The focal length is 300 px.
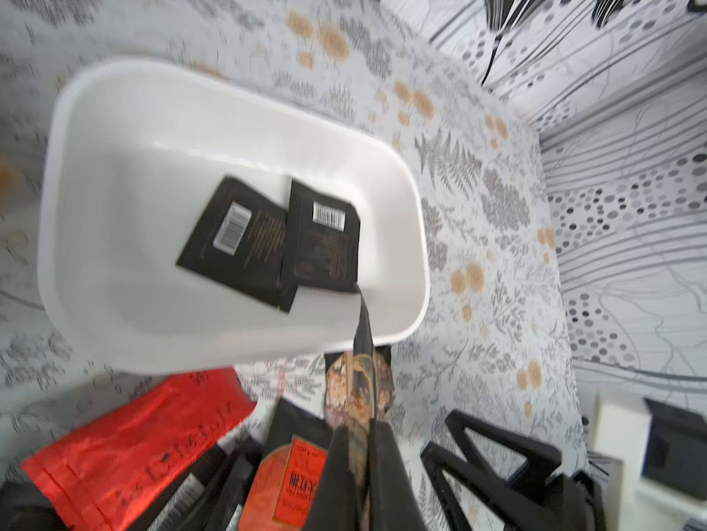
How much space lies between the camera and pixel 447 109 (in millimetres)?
455

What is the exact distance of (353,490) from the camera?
66mm

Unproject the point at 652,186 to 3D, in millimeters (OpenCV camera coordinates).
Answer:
(534, -131, 525)

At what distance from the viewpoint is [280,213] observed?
257 mm

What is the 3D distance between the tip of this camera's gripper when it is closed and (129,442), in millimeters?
143

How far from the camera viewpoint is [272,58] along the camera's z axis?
0.965ft

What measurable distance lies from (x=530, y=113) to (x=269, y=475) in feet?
2.38

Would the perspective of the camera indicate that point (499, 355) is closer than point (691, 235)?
Yes

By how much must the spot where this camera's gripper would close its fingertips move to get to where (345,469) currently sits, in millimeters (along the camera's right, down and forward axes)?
(-3, -5, -24)

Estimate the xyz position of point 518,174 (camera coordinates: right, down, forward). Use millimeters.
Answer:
(305, -158, 549)

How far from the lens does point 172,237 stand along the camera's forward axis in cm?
21.2

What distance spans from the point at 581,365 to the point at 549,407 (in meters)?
0.19

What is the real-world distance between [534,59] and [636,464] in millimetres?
576

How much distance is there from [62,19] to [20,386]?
8.72 inches

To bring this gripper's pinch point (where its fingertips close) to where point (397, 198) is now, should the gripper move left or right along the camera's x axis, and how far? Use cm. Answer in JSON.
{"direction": "right", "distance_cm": 4.2}

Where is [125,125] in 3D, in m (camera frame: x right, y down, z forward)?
(-0.142, -0.082, 0.188)

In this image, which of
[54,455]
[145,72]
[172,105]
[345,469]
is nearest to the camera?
[345,469]

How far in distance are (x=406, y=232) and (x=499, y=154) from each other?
35.0 centimetres

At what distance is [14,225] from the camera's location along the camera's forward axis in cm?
17.3

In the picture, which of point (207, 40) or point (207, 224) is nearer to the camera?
point (207, 224)

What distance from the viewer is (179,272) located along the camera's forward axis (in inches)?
8.26

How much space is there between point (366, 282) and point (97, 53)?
263 mm

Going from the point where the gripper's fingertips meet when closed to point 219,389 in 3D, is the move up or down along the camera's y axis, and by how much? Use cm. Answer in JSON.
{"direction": "down", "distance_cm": 2.6}

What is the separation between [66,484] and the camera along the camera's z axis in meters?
0.14

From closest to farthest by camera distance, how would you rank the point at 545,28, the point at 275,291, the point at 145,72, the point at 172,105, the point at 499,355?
the point at 145,72 → the point at 172,105 → the point at 275,291 → the point at 499,355 → the point at 545,28

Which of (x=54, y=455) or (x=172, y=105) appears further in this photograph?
(x=172, y=105)

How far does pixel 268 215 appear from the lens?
0.816 feet
